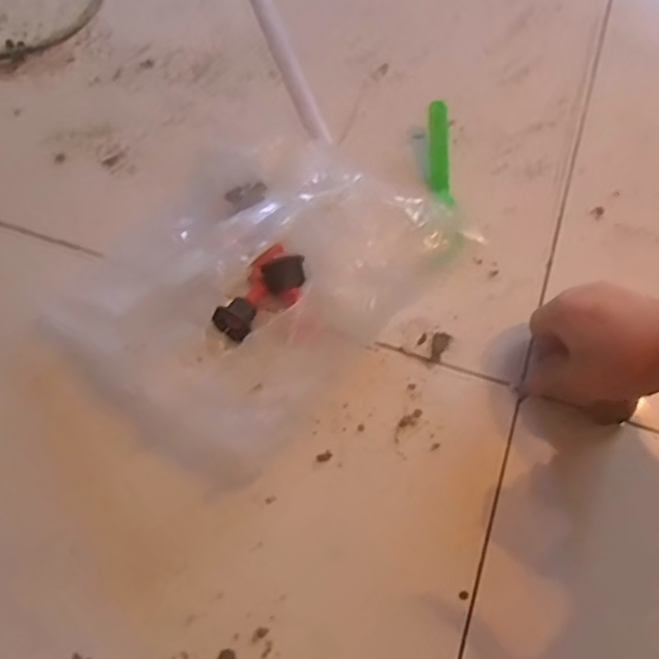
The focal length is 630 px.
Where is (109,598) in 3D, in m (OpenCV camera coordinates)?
(-0.140, 0.171, 0.398)

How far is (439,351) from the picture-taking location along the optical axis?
452 millimetres

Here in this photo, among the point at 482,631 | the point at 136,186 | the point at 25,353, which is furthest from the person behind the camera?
the point at 136,186

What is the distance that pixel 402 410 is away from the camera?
0.437 meters

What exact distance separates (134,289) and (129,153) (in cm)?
12.3

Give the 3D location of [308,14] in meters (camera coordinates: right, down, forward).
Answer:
(-0.019, -0.280, 0.557)

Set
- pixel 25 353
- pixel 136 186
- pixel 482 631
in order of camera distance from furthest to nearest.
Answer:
pixel 136 186
pixel 25 353
pixel 482 631

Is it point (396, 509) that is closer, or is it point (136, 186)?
point (396, 509)

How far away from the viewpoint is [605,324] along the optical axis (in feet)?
1.207

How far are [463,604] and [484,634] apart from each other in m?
0.021

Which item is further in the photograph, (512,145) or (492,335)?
(512,145)

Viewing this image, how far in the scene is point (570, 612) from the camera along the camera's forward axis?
1.306ft

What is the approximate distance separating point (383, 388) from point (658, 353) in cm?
17.5

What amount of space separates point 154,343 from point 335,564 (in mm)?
194

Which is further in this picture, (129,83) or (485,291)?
(129,83)

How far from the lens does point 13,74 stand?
52.4 centimetres

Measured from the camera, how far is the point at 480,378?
17.55 inches

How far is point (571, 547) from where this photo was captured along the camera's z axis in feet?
1.349

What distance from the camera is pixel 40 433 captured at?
42.3 cm

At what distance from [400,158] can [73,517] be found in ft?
1.161

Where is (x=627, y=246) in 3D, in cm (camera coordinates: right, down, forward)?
(22.9, -6.4, 48.1)

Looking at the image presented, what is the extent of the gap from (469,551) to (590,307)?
0.570 feet

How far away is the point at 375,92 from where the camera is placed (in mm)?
530
